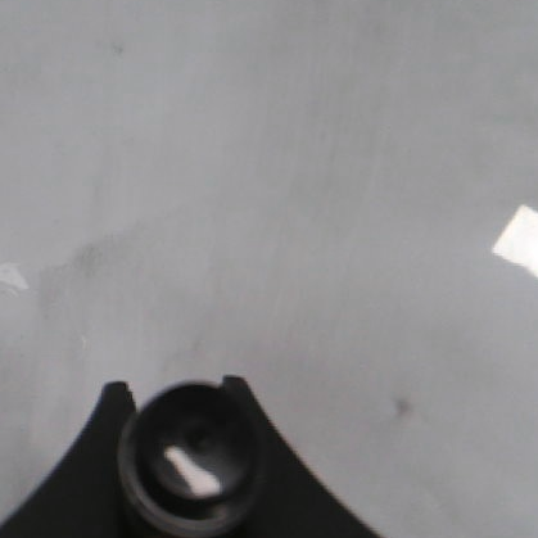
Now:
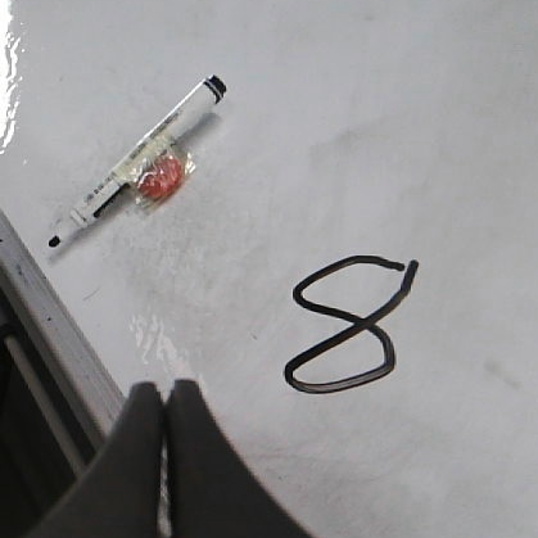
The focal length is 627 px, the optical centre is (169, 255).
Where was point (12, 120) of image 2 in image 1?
out of view
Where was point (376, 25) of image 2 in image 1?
[129, 57]
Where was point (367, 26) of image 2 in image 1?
[117, 59]
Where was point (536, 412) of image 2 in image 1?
out of view
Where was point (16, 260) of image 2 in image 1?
out of view
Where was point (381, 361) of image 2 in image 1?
out of view
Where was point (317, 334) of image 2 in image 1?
out of view
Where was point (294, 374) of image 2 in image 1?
out of view
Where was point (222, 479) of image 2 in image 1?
on the gripper
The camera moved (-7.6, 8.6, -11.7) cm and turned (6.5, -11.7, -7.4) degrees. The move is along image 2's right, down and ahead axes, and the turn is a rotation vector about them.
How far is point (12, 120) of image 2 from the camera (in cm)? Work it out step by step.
Same point in image 1: out of view, so can't triangulate
Estimated depth ≈ 47.0 cm
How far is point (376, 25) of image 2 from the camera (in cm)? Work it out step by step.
Same point in image 1: (129, 57)
Lens distortion: small
Without the rotation = (129, 57) rotated by (-6.5, 11.7, 7.4) degrees = (278, 136)
Shift in y = 136 − 25 = 111 px
Pixels from centre = 136 − 255 = -119 px
Depth = (focal length × move down − pixels from centre × move ahead) ÷ shift = (627 × 8.6 − (-119) × (-11.7)) ÷ 111 = (5392.2 − 1392.3) ÷ 111 = 3999.9 ÷ 111 = 36.0 cm
